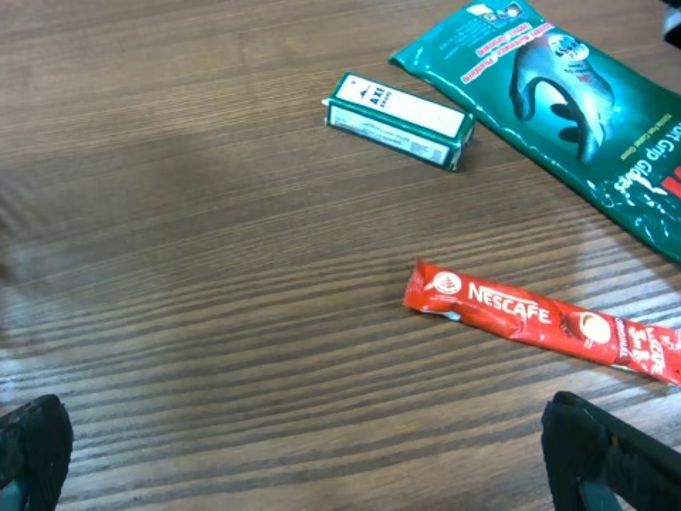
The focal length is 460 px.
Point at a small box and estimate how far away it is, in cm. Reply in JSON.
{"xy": [379, 112], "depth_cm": 30.1}
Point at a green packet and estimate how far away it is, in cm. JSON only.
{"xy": [578, 111], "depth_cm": 32.2}
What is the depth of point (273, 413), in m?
0.231
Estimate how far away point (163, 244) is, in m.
0.276
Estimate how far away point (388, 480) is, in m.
0.217
